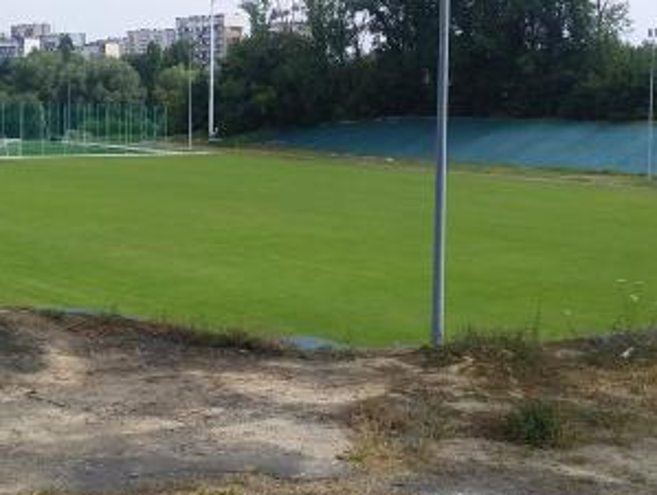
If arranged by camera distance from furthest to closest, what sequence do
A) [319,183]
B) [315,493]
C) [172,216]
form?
[319,183]
[172,216]
[315,493]

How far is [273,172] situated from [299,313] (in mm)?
39645

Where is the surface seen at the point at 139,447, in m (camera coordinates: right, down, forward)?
(-1.09, 1.15, 7.13)

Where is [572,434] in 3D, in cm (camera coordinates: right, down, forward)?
(148, 113, 775)

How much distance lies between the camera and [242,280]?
87.8 feet

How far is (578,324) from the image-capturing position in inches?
869

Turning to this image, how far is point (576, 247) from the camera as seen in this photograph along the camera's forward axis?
34.3 metres

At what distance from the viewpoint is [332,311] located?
23.3m

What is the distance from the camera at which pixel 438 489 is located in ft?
21.7

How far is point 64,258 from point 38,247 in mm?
2207

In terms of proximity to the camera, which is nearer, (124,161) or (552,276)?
(552,276)

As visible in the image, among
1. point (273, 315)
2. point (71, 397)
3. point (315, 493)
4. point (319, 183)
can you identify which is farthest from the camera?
point (319, 183)

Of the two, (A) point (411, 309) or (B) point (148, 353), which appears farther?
(A) point (411, 309)

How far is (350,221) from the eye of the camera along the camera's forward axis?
39494 mm

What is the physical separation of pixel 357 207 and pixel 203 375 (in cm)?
3499

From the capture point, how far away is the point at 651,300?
84.6 ft

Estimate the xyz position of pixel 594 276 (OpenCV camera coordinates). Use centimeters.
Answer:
(606, 64, 2898)

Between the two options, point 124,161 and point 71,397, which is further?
point 124,161

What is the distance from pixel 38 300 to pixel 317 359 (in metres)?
14.3

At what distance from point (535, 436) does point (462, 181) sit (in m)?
52.5

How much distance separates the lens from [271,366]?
974 centimetres

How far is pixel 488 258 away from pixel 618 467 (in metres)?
24.2

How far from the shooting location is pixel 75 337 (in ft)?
32.5
